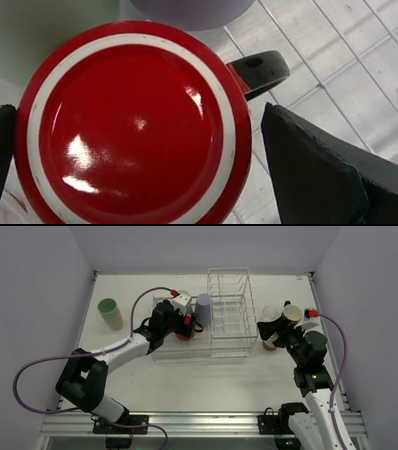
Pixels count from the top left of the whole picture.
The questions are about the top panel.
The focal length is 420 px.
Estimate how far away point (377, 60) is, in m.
0.277
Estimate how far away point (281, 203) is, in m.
0.132
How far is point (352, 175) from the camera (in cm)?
8.8
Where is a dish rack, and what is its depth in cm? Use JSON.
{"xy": [367, 54], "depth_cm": 27.8}
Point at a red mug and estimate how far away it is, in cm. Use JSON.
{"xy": [133, 140], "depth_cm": 13.7}
